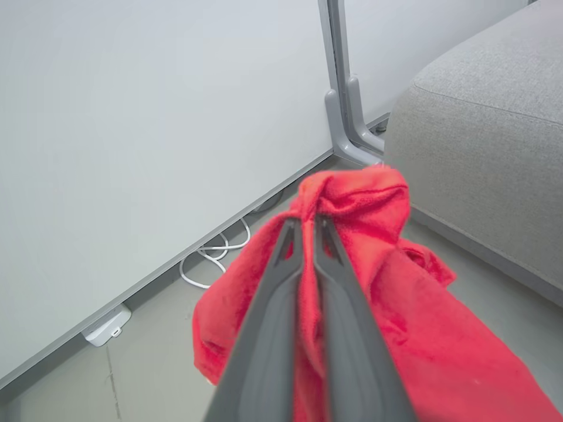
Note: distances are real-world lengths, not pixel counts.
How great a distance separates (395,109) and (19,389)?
3.146 ft

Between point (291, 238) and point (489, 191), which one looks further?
point (489, 191)

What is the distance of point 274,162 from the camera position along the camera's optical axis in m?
0.713

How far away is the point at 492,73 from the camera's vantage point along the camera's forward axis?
356mm

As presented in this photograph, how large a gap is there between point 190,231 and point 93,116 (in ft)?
0.961

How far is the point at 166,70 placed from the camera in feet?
1.611

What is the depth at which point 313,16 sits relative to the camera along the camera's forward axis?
58.3 cm

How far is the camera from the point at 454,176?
0.407 m

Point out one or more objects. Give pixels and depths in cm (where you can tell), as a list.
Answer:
- seat (543, 146): 29.1 cm
- red clothing (386, 293)

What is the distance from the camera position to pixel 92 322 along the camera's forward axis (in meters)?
0.640

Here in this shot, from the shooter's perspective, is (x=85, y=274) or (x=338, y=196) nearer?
(x=338, y=196)

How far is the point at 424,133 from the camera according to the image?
0.421 meters

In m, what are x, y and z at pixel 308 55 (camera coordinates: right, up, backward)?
(0.060, 0.346, -0.622)

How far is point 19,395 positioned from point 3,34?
0.695 m

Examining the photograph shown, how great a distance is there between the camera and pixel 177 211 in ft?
2.074

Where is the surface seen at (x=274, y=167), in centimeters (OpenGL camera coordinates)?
(-1.4, 11.0, -72.0)

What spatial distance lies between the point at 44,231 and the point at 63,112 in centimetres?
20.3

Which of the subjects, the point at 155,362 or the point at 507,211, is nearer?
the point at 507,211
